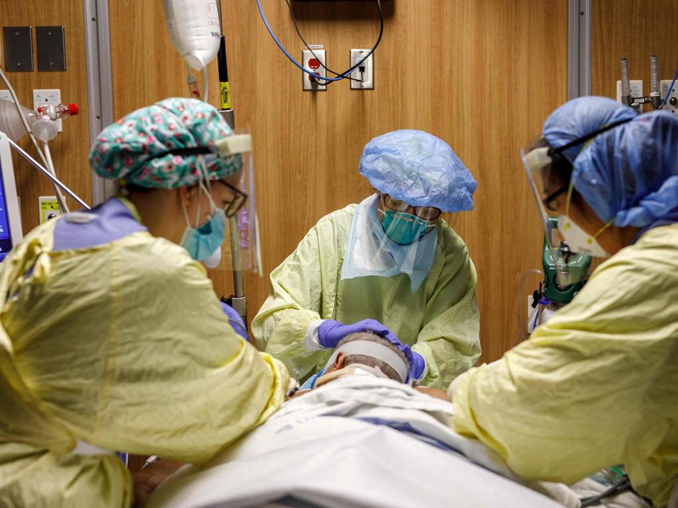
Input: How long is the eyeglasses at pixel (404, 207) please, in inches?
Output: I make the eyeglasses at pixel (404, 207) about 5.6 in.
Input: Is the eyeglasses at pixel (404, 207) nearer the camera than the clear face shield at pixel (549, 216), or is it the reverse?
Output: The clear face shield is nearer the lens.
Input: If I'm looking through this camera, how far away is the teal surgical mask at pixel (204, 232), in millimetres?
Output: I'd say 1956 mm.
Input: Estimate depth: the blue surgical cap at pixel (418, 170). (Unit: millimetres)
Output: Estimated at 2359 mm.
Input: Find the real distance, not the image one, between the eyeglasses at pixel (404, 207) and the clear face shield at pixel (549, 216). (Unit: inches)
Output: Just about 19.2 in.
